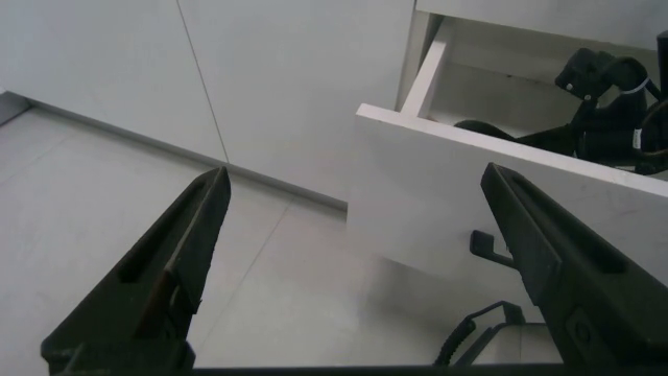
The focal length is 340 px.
Prompt: what is distance of pixel column 315, row 179 to the camera
(1) 109.6 centimeters (2) 75.5 centimeters
Response: (2) 75.5 centimeters

Prompt: Please identify which of pixel column 375, row 328 and pixel column 82, row 138 is nearest the camera.
(1) pixel column 375, row 328 (2) pixel column 82, row 138
Response: (1) pixel column 375, row 328

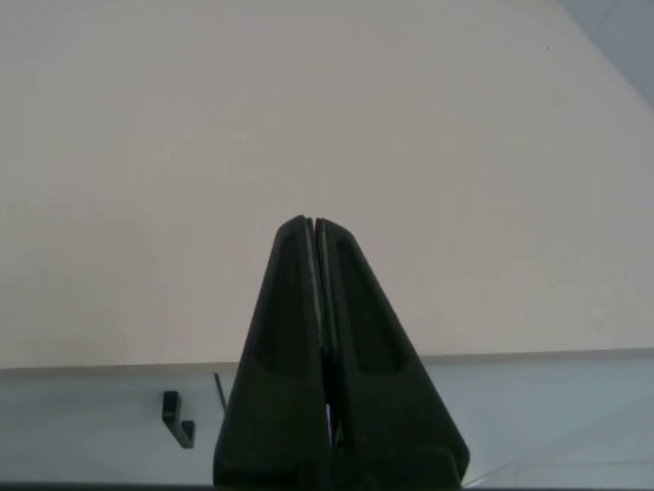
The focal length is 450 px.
Prompt: what is distance of the beige counter at column 115, row 164 to the camera
(1) 10.8 centimeters (2) 33.5 centimeters (3) 6.1 centimeters (4) 19.0 centimeters
Response: (2) 33.5 centimeters

Prompt: Please identify which of pixel column 649, row 268 and pixel column 86, row 71 is nearest the camera.
(1) pixel column 86, row 71 (2) pixel column 649, row 268
Response: (2) pixel column 649, row 268

